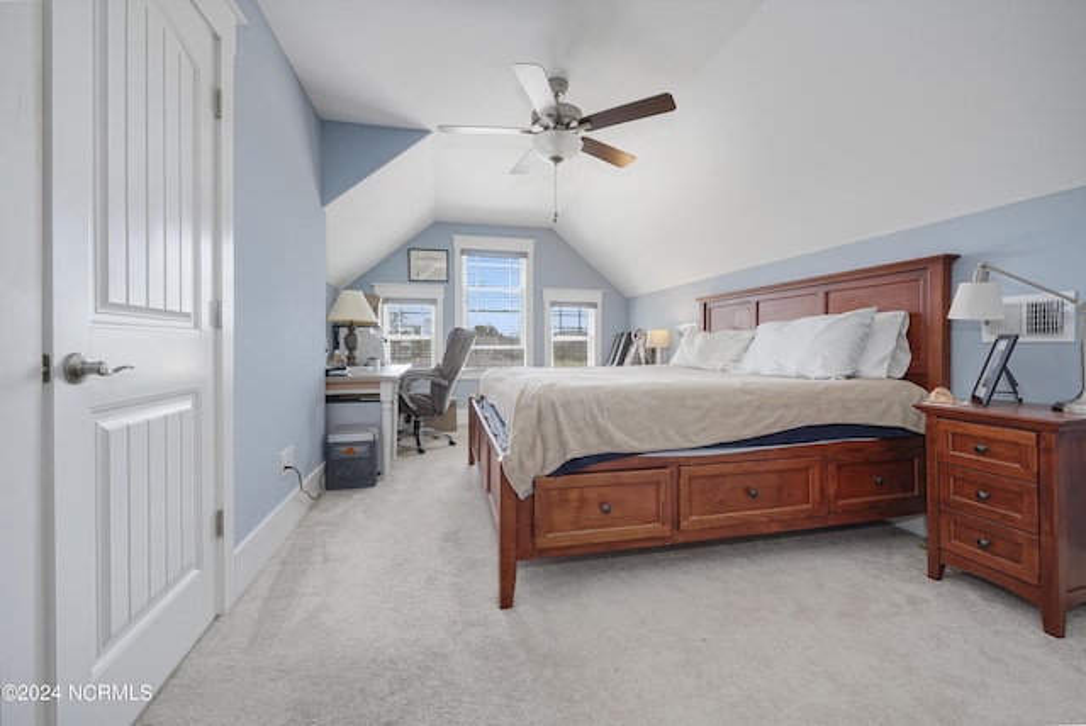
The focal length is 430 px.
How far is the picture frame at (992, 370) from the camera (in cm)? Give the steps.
Opposite edges: (1018, 335), (971, 402)
Real span: about 35.9 cm
Apparent span = sqrt((1018 - 971)^2 + (402 - 335)^2) = 82 px
Distance from the camera = focal length * real span / apparent span = 430 * 35.9 / 82 = 188.3 cm
